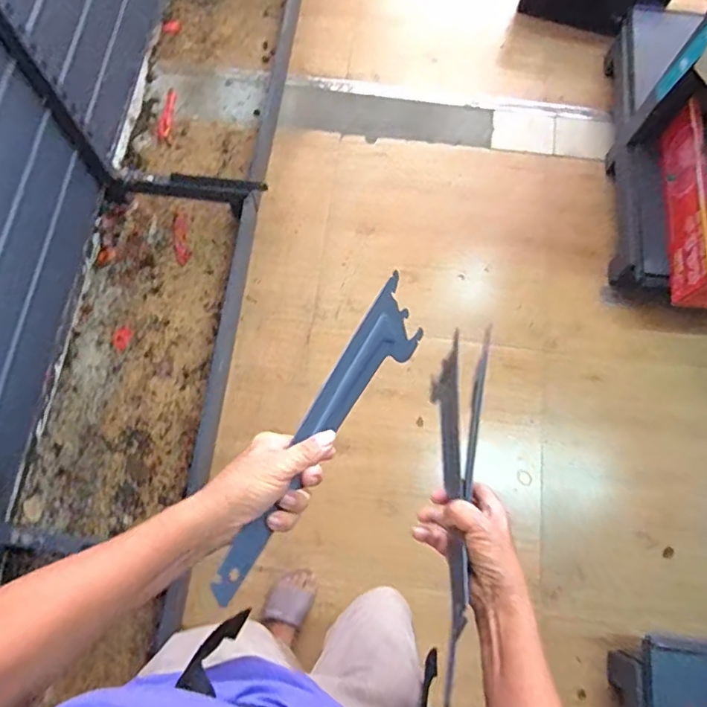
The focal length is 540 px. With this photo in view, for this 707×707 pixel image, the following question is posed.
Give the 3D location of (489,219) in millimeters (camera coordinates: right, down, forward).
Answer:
(348, -345, 1380)

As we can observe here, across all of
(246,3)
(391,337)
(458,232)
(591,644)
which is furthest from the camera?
(246,3)

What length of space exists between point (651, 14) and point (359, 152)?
0.811m

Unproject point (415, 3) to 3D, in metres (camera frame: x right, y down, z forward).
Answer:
(0.181, -1.019, 1.567)

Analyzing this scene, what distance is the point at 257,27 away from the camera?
4.996 feet

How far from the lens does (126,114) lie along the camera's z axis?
1387 millimetres

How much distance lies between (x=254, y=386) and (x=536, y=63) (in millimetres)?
1168

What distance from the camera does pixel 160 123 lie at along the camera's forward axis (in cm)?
146.7

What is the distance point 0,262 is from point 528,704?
3.526 feet

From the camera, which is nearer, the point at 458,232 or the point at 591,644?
the point at 591,644

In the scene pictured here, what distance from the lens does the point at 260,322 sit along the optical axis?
1318 millimetres

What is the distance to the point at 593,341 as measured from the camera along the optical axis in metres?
1.294

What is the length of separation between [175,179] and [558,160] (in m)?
0.978

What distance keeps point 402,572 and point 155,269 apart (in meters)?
0.934

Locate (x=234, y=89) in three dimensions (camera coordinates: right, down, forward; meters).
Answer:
(-0.330, -0.729, 1.487)

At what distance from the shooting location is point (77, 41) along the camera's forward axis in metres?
1.127

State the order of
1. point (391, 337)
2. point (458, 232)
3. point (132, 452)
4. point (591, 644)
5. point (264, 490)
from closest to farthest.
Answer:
point (264, 490) → point (391, 337) → point (591, 644) → point (132, 452) → point (458, 232)

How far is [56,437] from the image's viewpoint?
4.011ft

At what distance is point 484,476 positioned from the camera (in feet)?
4.142

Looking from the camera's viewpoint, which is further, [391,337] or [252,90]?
[252,90]

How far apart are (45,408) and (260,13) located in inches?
48.02

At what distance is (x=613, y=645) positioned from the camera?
1079mm

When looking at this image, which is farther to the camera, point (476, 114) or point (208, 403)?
point (476, 114)
